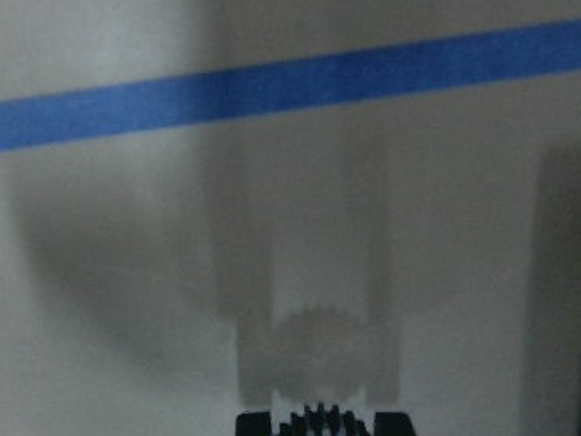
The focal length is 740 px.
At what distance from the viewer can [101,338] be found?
0.16 meters

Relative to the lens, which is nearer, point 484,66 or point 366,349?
point 484,66

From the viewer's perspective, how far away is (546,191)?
15.2 cm

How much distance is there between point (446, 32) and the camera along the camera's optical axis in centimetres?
13.9

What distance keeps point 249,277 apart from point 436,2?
0.07 metres

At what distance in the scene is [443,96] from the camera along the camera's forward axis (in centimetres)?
14.4

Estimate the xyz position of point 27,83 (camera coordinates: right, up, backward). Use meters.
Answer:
(-0.050, 0.026, -0.139)

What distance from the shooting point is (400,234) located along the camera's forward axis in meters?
0.15

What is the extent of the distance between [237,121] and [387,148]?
3.0 centimetres

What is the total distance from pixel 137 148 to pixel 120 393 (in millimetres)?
58

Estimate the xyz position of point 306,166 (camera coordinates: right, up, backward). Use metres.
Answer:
(0.003, 0.010, -0.148)

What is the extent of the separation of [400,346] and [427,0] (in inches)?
2.91

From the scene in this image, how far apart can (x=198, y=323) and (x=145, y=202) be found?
3.0 centimetres

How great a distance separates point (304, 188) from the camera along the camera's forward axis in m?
0.15

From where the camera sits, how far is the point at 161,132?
5.65 inches

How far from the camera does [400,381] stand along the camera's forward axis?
168 mm

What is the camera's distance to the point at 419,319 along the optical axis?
0.16 metres

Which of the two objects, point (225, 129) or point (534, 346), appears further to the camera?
point (534, 346)

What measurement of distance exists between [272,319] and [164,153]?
0.04m

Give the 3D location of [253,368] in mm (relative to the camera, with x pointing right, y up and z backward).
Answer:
(-8, -33, -165)
